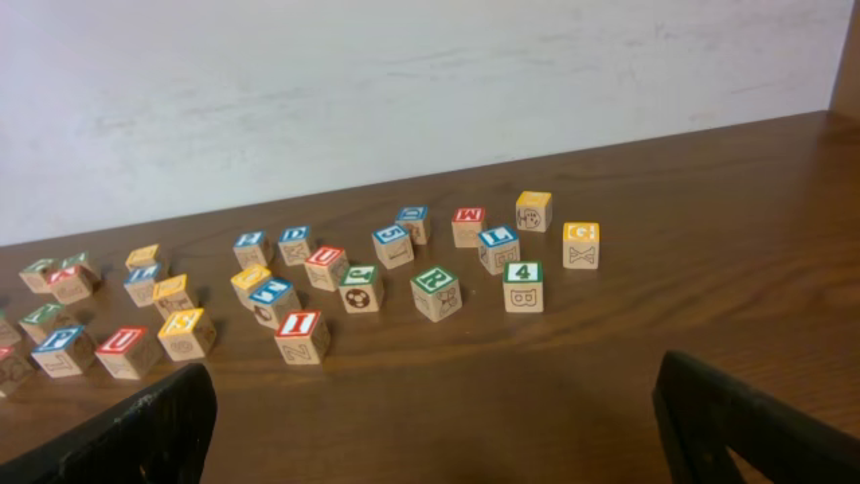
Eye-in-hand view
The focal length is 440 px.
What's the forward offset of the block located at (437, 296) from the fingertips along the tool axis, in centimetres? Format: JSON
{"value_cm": 23}
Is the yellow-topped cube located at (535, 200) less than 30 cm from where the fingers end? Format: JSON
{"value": false}
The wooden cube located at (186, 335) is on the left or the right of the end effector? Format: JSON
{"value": "left"}
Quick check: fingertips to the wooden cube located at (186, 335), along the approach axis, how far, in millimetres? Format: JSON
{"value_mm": 217}
